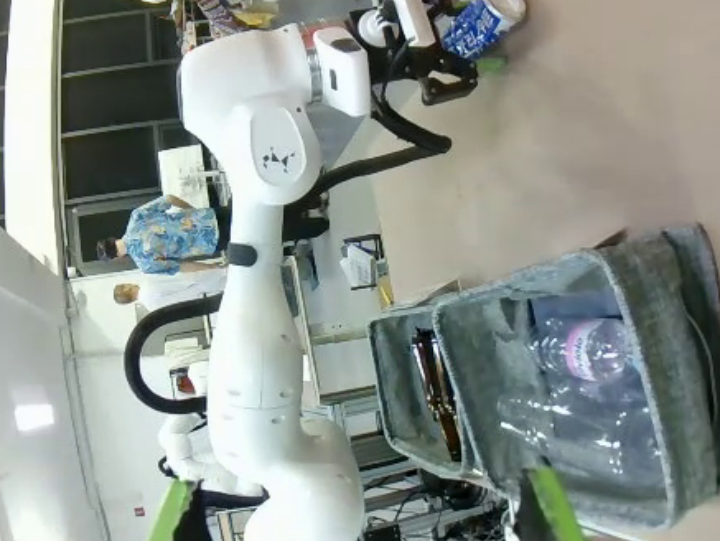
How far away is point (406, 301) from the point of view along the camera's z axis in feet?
3.269

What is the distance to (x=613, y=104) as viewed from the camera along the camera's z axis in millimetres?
481

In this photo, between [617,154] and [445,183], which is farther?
[445,183]

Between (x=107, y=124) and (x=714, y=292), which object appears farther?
(x=107, y=124)

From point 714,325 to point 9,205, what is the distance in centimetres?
647.4

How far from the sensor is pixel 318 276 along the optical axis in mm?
4838

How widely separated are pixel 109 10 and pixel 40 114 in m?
1.724

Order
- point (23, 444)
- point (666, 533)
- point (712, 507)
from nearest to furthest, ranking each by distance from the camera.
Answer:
point (712, 507) → point (666, 533) → point (23, 444)

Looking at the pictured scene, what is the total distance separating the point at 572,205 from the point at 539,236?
6.9 cm

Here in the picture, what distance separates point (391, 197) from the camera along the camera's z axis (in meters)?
1.025

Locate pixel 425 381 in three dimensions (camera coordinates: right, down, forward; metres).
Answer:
(0.099, 0.166, 0.872)

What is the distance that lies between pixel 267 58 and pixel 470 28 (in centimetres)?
23.0

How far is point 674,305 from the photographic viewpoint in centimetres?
37.6

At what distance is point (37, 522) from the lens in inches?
141.46

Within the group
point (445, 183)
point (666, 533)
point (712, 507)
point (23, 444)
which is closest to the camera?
point (712, 507)

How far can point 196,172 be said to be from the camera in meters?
5.507

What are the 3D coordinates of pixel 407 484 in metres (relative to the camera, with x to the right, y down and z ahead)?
(0.232, 1.019, 2.704)

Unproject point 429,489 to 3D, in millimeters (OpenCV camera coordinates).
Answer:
(326, 1012, 2614)

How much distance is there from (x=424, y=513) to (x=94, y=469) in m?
4.614

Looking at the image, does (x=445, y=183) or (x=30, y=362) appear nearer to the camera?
(x=445, y=183)

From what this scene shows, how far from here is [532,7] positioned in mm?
563

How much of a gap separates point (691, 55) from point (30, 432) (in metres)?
4.752

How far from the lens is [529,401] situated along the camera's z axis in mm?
640
